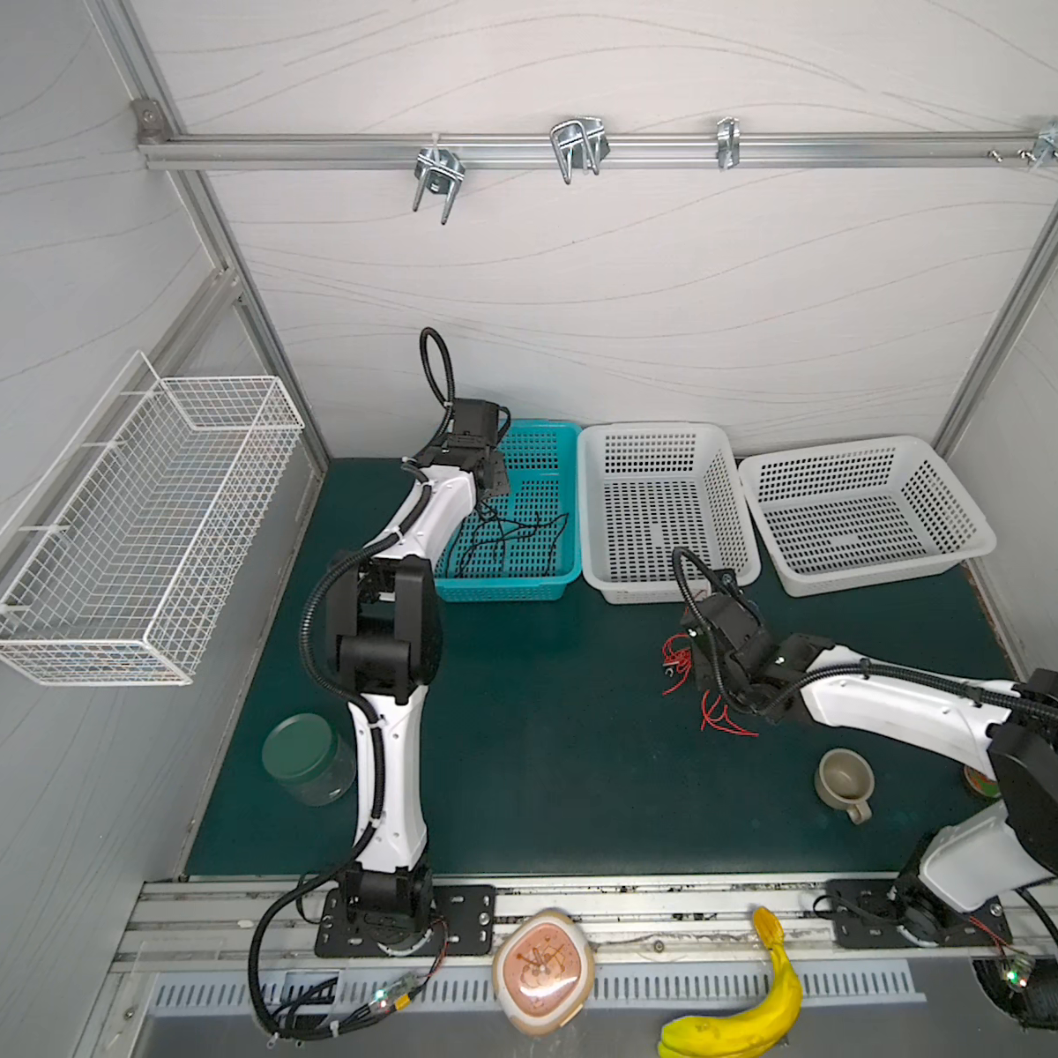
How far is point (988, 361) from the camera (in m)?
1.08
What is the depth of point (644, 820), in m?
0.83
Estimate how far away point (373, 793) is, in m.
0.63
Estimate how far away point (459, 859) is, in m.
0.80
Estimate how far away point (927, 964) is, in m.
0.73
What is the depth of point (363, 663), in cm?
59.9
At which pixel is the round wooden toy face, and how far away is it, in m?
(546, 951), 0.708 m
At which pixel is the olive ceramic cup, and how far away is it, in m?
(845, 778), 0.855 m
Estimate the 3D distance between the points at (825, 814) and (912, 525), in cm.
54.5
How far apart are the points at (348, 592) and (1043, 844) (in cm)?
59.3
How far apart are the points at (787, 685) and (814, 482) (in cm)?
52.7
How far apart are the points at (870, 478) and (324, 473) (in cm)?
100.7
